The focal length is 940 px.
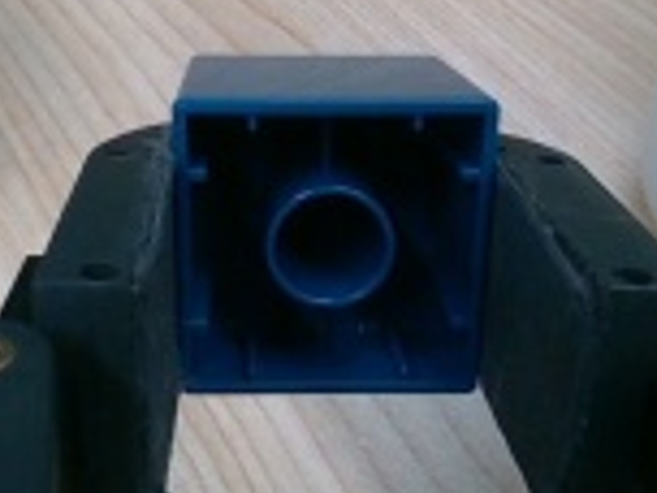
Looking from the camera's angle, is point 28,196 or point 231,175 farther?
point 28,196

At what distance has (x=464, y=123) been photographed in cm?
9.9

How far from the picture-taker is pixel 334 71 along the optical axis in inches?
4.38

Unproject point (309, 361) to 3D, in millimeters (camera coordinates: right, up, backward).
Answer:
(-2, -13, -106)

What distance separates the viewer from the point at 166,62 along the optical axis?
0.787ft

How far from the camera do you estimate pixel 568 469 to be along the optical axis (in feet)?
0.275

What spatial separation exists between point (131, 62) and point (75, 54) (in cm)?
1.7

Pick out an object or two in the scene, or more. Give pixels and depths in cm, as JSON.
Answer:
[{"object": "blue brick", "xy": [330, 235], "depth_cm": 11.1}]

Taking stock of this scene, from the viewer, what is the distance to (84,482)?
8.1 centimetres

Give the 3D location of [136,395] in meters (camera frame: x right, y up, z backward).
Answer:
(-0.016, -0.012, -0.078)

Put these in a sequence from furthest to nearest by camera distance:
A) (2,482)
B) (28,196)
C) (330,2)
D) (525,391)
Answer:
(330,2), (28,196), (525,391), (2,482)

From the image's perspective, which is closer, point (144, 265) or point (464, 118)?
point (144, 265)

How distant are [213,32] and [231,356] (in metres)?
0.156

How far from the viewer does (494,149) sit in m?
0.098

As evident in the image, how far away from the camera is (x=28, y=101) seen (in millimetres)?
235

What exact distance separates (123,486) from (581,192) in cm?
5.2

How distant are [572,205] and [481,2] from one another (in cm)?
16.4

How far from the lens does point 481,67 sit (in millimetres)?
234
